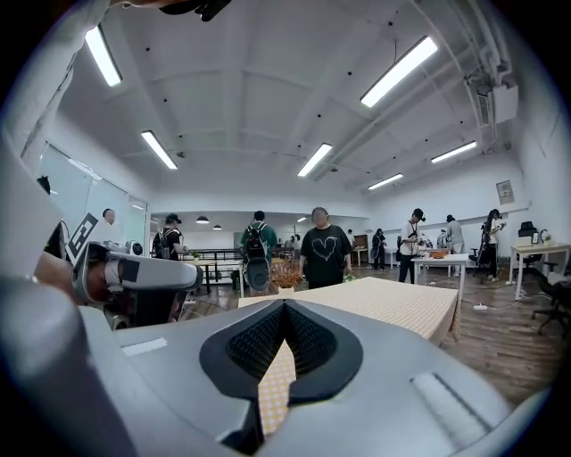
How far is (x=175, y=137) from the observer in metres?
2.215

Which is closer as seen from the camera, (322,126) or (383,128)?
(383,128)

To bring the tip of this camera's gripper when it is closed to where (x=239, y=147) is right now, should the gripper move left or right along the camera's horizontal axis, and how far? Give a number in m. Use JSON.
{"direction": "left", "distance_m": 1.159}

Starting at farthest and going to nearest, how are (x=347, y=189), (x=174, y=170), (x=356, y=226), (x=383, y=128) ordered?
(x=356, y=226) > (x=347, y=189) > (x=174, y=170) > (x=383, y=128)

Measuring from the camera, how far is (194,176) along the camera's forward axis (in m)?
3.251

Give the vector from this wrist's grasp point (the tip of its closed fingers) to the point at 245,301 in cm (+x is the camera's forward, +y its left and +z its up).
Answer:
(66.7, 24.0, -39.6)

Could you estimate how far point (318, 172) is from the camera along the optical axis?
403.0 cm

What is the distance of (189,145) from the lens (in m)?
2.602

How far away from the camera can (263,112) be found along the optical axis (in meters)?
2.161

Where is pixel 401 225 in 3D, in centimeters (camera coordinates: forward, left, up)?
(384.1, -403.4, 15.8)

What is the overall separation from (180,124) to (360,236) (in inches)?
274.22

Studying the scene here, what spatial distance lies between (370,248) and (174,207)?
279.79 inches

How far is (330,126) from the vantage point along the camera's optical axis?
241.2 centimetres

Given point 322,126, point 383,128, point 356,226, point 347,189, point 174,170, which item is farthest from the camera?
point 356,226

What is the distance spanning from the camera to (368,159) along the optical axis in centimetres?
322.2

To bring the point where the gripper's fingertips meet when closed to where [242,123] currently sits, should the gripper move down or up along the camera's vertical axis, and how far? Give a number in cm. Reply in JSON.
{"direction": "up", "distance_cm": 231.2}

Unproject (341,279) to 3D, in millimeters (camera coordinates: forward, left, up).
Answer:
(1524, -687, -611)

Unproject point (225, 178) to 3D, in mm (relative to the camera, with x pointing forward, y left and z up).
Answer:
(3533, 1709, 1457)

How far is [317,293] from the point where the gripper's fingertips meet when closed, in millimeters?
900

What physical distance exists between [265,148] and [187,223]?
413.0 cm

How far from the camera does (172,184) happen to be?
119.62 inches

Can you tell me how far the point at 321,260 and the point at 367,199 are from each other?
5155 millimetres

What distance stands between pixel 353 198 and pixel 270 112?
429.7cm

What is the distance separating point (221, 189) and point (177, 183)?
4.386 feet

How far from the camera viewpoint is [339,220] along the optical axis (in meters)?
5.692

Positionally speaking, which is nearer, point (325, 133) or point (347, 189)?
point (325, 133)

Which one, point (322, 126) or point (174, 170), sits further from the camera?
point (174, 170)
